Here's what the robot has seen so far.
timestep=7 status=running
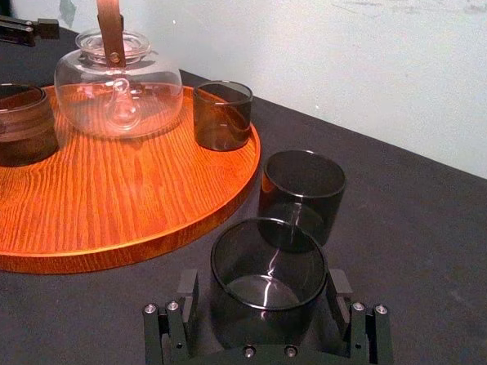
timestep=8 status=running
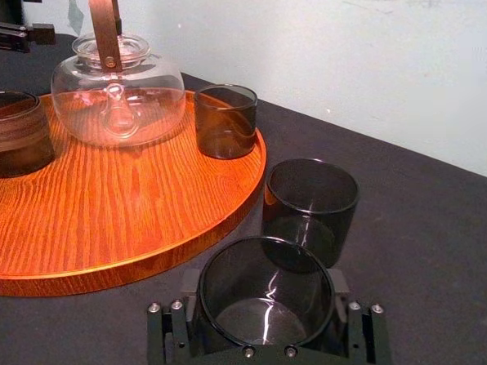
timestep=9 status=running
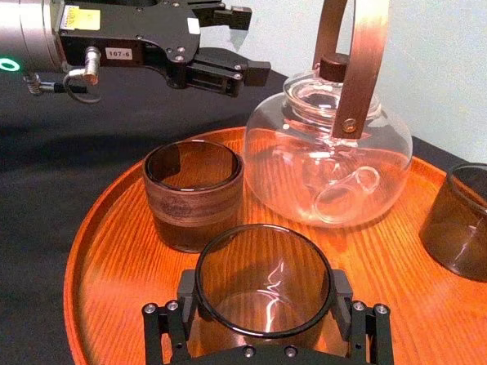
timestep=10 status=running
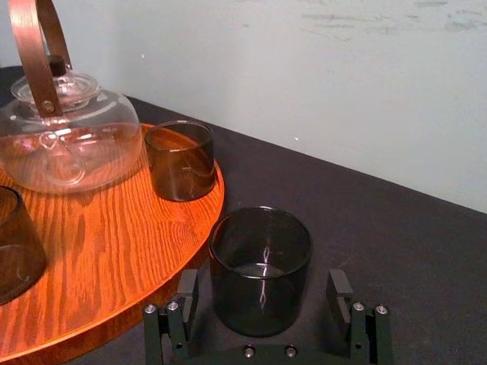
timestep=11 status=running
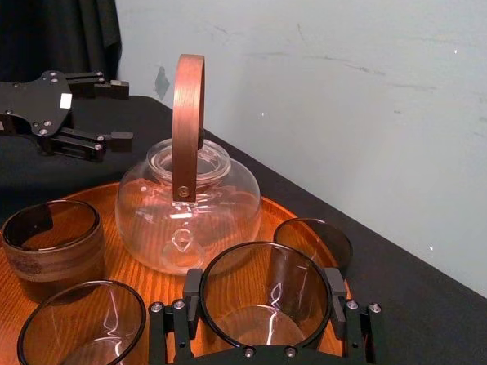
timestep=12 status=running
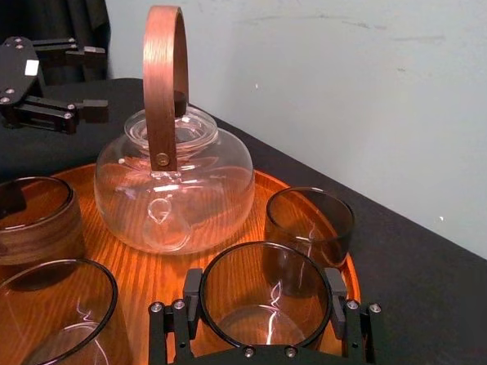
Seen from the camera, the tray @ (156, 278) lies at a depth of two hundred fifty-one millimetres.
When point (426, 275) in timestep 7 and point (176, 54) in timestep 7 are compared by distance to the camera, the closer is point (426, 275) in timestep 7.
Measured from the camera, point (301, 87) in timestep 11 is four hundred twenty-eight millimetres away.
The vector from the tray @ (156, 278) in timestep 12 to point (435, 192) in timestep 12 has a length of two hundred seventy-three millimetres.
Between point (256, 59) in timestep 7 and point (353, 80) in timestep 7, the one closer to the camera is point (353, 80) in timestep 7.
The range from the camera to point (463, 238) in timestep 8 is two hundred sixty-one millimetres.
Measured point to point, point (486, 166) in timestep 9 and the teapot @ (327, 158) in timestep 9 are one hundred twenty-three millimetres apart.
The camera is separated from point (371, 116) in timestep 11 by three hundred sixty-one millimetres.
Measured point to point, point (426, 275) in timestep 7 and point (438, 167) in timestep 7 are one hundred eighty millimetres apart.
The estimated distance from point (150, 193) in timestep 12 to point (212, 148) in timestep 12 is sixty-three millimetres.
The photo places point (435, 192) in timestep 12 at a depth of three hundred thirteen millimetres.
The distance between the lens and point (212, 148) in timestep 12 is two hundred sixty-four millimetres.
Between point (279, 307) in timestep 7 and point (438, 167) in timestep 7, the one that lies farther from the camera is point (438, 167) in timestep 7.
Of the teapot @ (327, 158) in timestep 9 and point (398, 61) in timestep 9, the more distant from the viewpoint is point (398, 61) in timestep 9.
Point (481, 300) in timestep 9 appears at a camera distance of two hundred five millimetres.
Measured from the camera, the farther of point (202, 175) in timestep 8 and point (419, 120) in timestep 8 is point (419, 120) in timestep 8.
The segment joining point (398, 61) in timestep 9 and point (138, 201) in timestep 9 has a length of three hundred fifty-five millimetres.
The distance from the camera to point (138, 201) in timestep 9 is two hundred eighty millimetres.
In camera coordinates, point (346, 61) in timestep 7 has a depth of four hundred nine millimetres.
